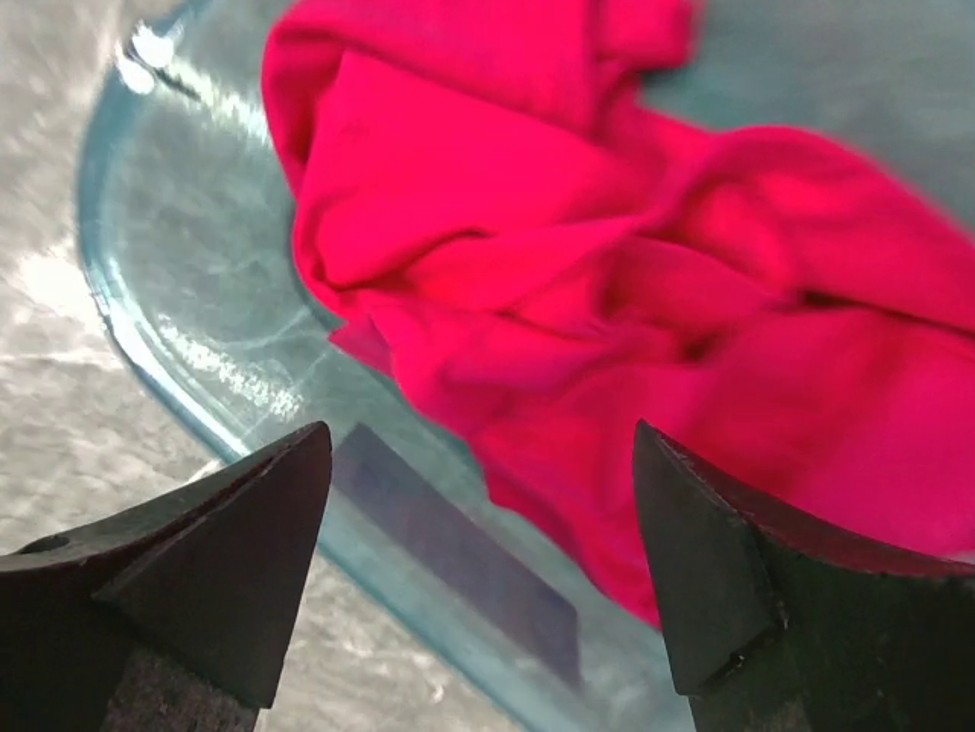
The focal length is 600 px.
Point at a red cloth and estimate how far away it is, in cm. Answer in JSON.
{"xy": [567, 263], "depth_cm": 17.1}
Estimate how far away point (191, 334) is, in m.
0.27
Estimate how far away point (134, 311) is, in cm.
26.5
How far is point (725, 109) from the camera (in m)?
0.25
